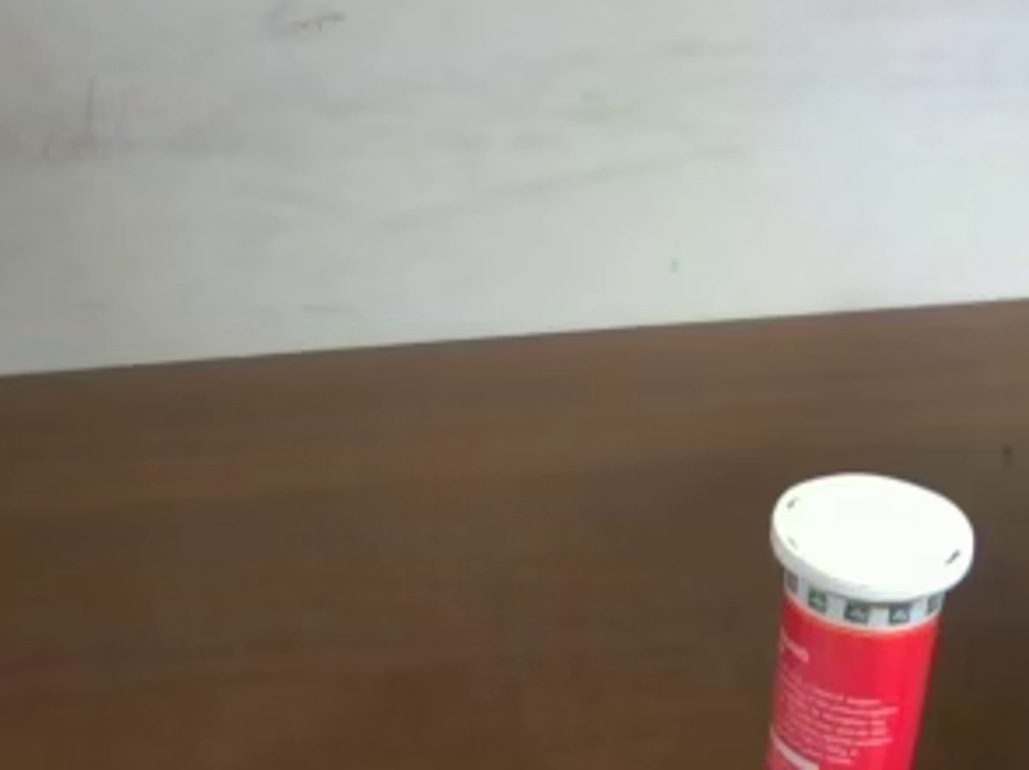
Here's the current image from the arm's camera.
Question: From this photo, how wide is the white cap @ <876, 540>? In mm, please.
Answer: 35mm

